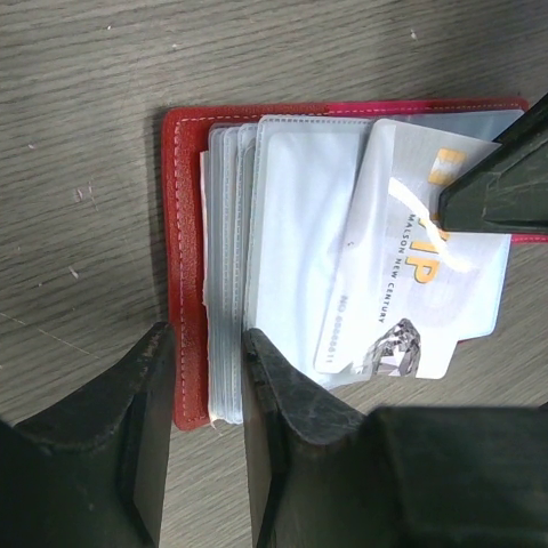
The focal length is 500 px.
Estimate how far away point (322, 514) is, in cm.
5.4
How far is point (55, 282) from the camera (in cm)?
13.6
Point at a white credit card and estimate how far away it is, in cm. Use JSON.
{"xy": [417, 291], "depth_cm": 17.1}
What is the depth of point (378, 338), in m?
0.173
